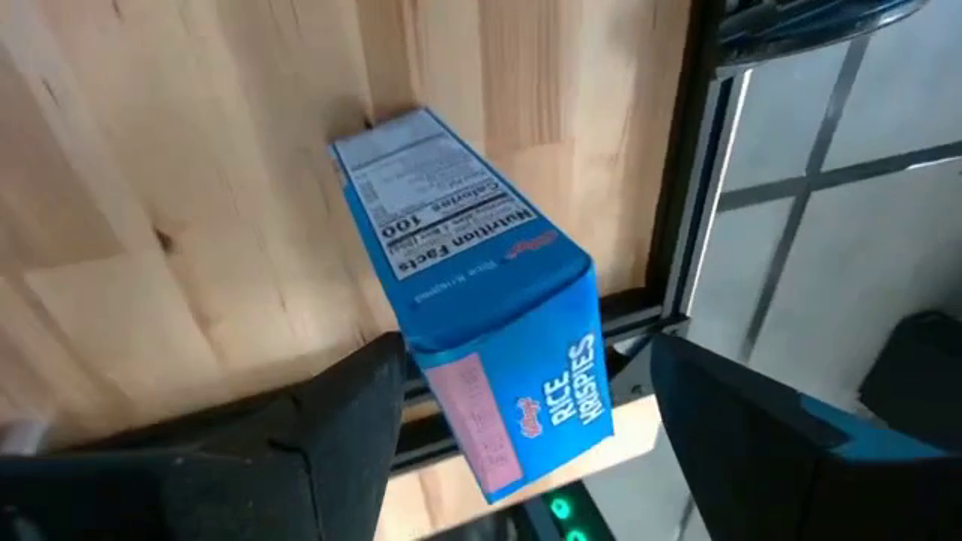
Operator: To bring the black frame rail at (707, 179) and the gripper together by moving only the gripper, which way should it go in the camera view: right or left?
Robot: Right
Operator: What sign is the black frame rail at (707, 179)'s horizontal offset from centre if rightward counts as positive, negative or positive?
Robot: Positive
